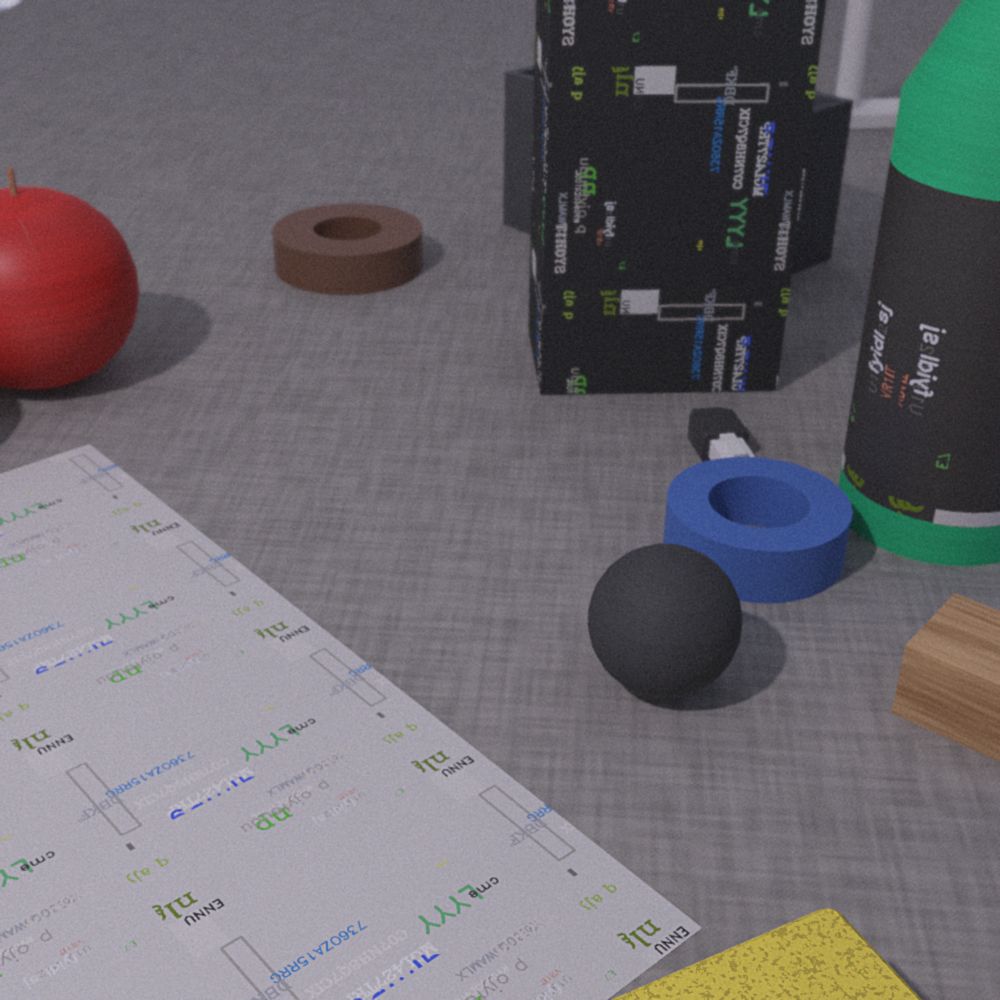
straight-line distance the plug at pixel (717, 434) to the point at (684, 598) (millimeters) ... 145
more remote of the plug at pixel (717, 434) and the ball at pixel (665, 620) ... plug
the point at (757, 920) range from camera (millimeters) ... 316
viewer distance to the point at (787, 527) (millimeters) ... 425
estimated depth of the point at (187, 621) (millimeters) ... 411
